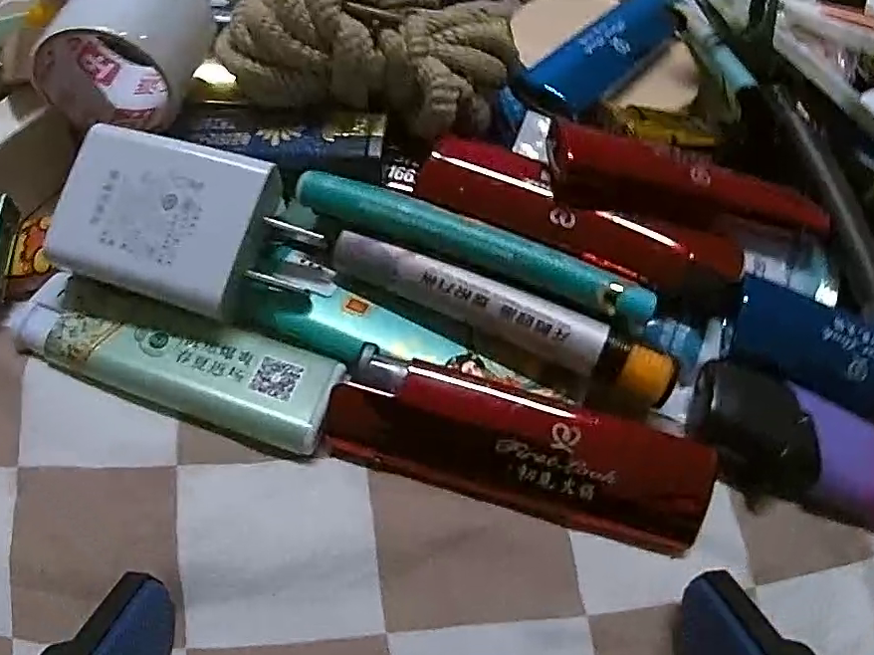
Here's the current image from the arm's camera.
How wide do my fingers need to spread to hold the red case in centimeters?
2.3 cm.

